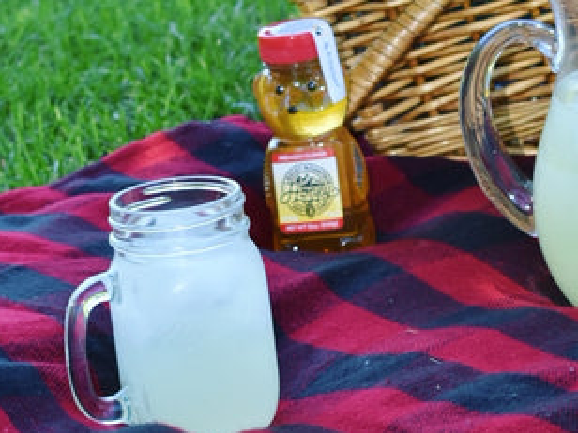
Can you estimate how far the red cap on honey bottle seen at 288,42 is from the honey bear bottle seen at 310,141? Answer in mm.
roughly 72 mm
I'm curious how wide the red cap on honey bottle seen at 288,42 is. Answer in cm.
3.5 cm, roughly.
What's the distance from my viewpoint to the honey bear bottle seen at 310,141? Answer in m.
Depth: 1.613 m.
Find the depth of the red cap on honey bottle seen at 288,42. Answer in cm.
158.5 cm, roughly.
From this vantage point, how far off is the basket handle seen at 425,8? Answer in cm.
Roughly 166.5 cm.
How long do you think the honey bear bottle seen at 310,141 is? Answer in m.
0.154 m.
